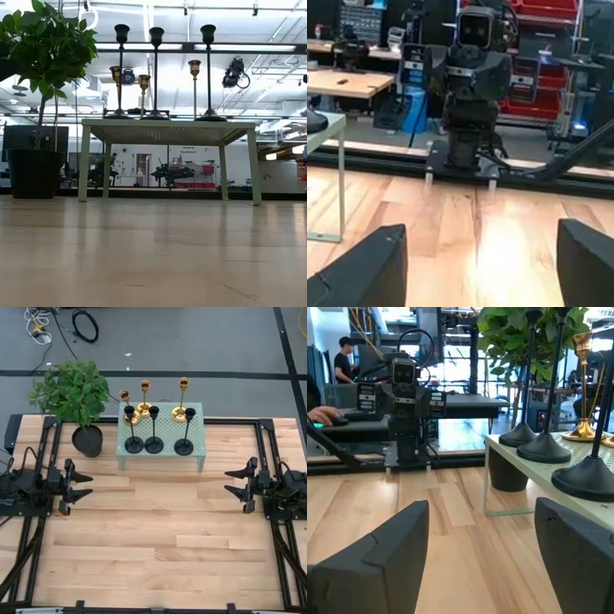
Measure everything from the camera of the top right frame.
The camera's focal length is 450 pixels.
* **depth difference (the point at column 578, row 14 farther than the point at column 467, row 249):** 3670 millimetres
* **depth difference (the point at column 502, row 169 farther than the point at column 409, row 195):** 107 millimetres
* **depth difference (the point at column 368, row 157 farther than the point at column 488, row 278):** 320 millimetres
* **line length the point at column 577, row 209 to the point at column 502, row 169:** 147 millimetres
* **the point at column 577, row 209 depth:** 705 millimetres
